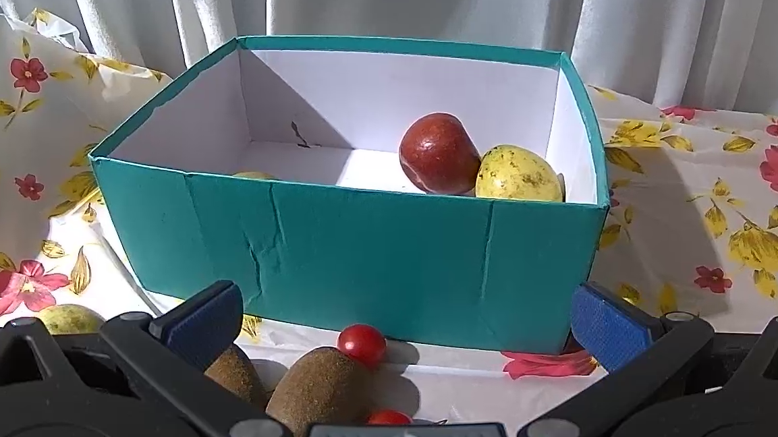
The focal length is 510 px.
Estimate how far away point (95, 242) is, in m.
0.34
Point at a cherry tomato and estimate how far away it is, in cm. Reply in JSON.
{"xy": [362, 344], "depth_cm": 26.3}
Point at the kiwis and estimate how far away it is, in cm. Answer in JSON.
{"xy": [321, 390], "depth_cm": 21.9}
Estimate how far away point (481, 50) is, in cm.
39.5
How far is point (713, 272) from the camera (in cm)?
32.1
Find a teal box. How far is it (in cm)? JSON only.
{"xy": [365, 251], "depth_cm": 24.8}
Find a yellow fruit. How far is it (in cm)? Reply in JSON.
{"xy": [517, 174], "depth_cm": 33.5}
